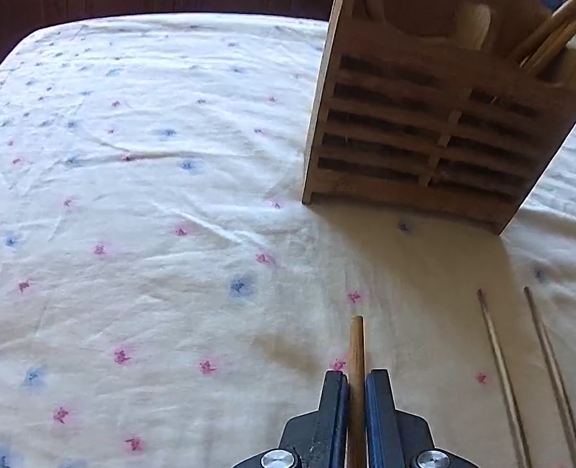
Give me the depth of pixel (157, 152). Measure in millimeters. That's 263 mm.
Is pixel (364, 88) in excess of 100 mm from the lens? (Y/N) Y
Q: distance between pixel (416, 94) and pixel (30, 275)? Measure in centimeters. Roughly 21.9 cm in a straight line.
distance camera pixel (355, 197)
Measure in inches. 10.0 in.
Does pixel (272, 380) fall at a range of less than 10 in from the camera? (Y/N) Y
